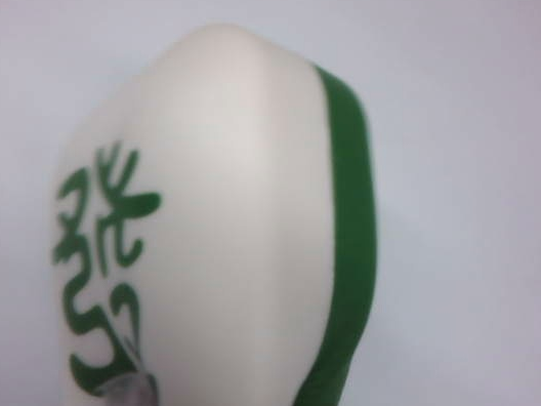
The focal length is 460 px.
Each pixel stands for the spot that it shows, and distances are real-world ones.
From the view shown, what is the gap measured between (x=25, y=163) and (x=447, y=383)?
6.91 inches

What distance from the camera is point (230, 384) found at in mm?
78

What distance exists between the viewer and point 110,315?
0.094 metres

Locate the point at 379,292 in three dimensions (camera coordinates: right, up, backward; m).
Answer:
(0.042, -0.035, -0.181)

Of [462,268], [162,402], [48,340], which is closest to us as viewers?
[162,402]

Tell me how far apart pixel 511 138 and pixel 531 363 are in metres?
0.094

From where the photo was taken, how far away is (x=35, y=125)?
16.5 cm

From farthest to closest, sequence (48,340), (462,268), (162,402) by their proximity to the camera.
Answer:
(462,268), (48,340), (162,402)

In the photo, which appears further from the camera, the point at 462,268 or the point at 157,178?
the point at 462,268

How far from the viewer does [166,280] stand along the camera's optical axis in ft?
0.274

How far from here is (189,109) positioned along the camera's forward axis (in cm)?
9.1

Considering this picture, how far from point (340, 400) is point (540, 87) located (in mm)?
162

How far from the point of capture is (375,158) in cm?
19.1

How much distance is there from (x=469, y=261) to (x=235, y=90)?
0.139m

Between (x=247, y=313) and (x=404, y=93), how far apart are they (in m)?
0.148

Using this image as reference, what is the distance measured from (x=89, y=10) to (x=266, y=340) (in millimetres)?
152

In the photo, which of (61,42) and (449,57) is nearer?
(61,42)

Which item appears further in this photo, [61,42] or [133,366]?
[61,42]

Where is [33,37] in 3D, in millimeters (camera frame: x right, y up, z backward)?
(-86, 60, -170)

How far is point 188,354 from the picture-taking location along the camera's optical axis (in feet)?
0.261

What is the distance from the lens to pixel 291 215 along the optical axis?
0.290ft

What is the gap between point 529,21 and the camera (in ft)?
0.719

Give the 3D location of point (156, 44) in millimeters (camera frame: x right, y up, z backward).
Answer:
(-44, 61, -180)
